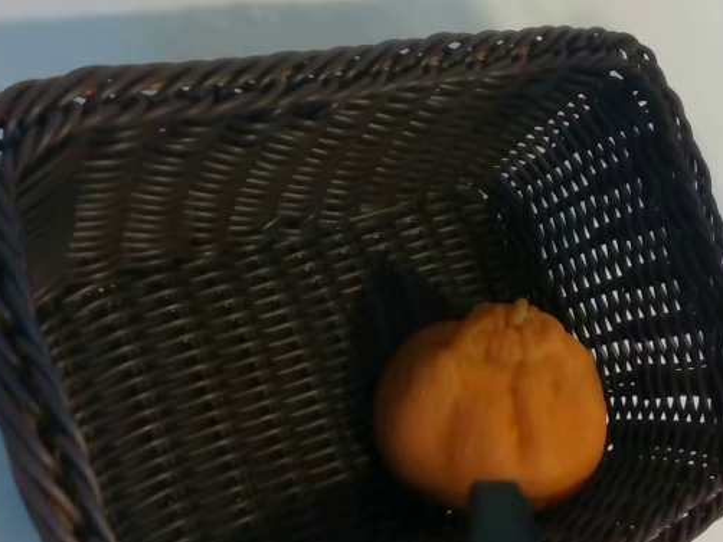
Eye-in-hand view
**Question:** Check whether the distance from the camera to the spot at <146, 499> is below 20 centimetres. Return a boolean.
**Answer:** false

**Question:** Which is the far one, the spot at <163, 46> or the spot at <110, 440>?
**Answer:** the spot at <163, 46>

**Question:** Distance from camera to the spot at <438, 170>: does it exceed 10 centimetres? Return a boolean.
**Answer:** true

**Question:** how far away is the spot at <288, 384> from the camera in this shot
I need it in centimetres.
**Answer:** 30.1 centimetres

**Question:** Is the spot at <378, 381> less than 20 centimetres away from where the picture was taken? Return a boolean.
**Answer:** false

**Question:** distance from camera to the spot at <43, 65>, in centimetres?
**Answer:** 28.9 centimetres

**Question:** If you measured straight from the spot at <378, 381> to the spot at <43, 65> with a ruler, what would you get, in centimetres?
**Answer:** 17.9 centimetres

